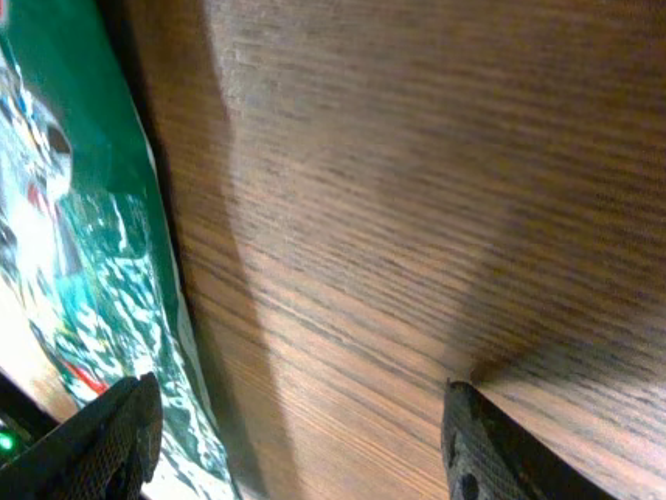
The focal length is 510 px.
the green packet side-to-side offset ... Left 5.6 cm
fingertip plane to the green packet ... 3.7 cm
the green packet height off gripper centerline, wrist view ... Up 6.3 cm
